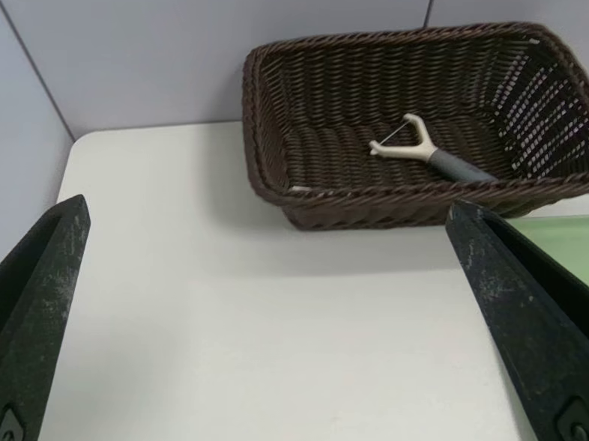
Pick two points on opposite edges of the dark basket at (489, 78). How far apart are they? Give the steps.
Actual span ≈ 18.9 cm
Edges: (426, 29), (440, 224)
Span in pixels = sqrt((440 - 426)^2 + (224 - 29)^2) = 196 px
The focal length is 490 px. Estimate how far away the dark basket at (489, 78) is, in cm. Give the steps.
Depth = focal length * actual span / span in pixels = 490 * 18.9 / 196 = 47.2 cm
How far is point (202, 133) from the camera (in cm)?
57.2
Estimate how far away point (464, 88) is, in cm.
50.5
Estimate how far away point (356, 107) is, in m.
0.521
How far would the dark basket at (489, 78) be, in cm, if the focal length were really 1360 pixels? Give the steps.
Depth = focal length * actual span / span in pixels = 1360 * 18.9 / 196 = 131.1 cm
